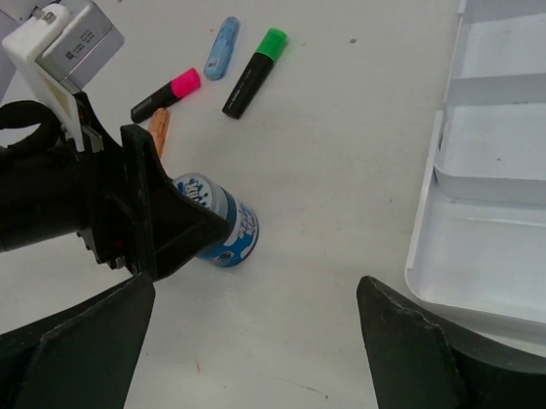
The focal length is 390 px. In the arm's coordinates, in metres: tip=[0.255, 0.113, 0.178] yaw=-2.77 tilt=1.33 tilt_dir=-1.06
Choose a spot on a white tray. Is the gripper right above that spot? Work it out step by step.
White tray: pixel (507, 196)
Spot straight below the gripper: (365, 342)
Error right in the image ≈ 0.108 m
Error up in the image ≈ 0.088 m
Image right, in the arm's axes = (cos(yaw), sin(yaw)) = (cos(-2.77), sin(-2.77)) = (-0.932, -0.363)
Image up, in the arm's axes = (-sin(yaw), cos(yaw)) = (0.363, -0.932)
Move = error right × image right + error up × image up = 0.108 × (-0.932, -0.363) + 0.088 × (0.363, -0.932) = (-0.069, -0.121) m
Goal = tip + move = (0.255, 0.113) + (-0.069, -0.121) = (0.186, -0.008) m
Length of the move = √((-0.069)² + (-0.121)²) = 0.139 m
Lined up (within 0.02 m)? 0.139 ≥ 0.02, so no
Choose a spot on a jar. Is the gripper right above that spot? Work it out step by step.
Jar: pixel (243, 233)
Spot straight below the gripper: (365, 342)
Error right in the image ≈ -0.093 m
Error up in the image ≈ 0.095 m
Image right, in the arm's axes = (cos(yaw), sin(yaw)) = (cos(-2.77), sin(-2.77)) = (-0.932, -0.363)
Image up, in the arm's axes = (-sin(yaw), cos(yaw)) = (0.363, -0.932)
Move = error right × image right + error up × image up = -0.093 × (-0.932, -0.363) + 0.095 × (0.363, -0.932) = (0.121, -0.055) m
Goal = tip + move = (0.255, 0.113) + (0.121, -0.055) = (0.376, 0.058) m
Length of the move = √(0.121² + (-0.055)²) = 0.133 m
Lined up (within 0.02 m)? 0.133 ≥ 0.02, so no
